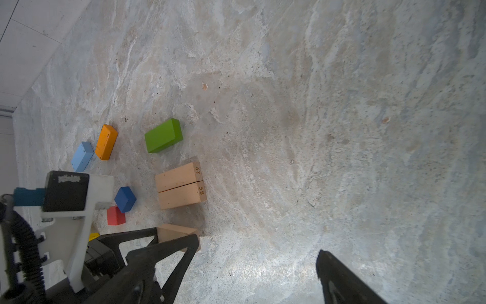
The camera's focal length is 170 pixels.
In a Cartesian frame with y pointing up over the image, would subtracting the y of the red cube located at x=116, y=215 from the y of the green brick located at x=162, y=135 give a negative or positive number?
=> positive
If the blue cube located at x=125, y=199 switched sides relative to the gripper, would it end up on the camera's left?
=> no
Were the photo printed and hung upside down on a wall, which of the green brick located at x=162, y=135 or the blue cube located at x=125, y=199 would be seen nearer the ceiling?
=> the blue cube
